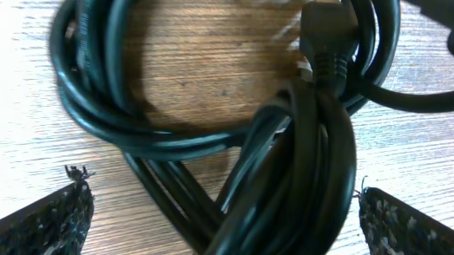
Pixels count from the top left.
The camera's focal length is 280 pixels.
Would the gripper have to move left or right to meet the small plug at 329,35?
Confirmed: right.
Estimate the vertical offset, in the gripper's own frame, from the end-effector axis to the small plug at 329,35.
The gripper should go 4.8 cm up.
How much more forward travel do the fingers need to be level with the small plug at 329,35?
Approximately 3.2 cm.
